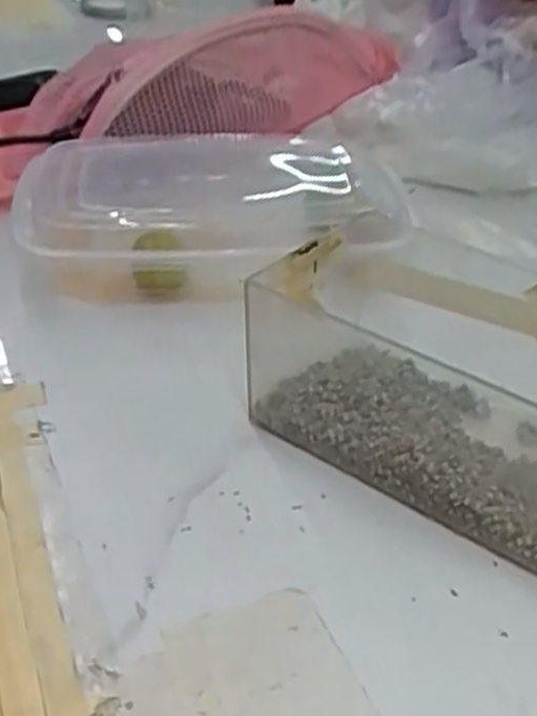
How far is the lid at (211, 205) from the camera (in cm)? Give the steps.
Edges: (11, 205), (403, 198)
Actual size ≈ 22.4 cm
Size in pixels = √((403 - 11)² + (205 - 198)²) = 392 px
Focal length ≈ 820 px
Depth = focal length × actual size / size in pixels = 820 × 22.4 / 392 = 46.9 cm
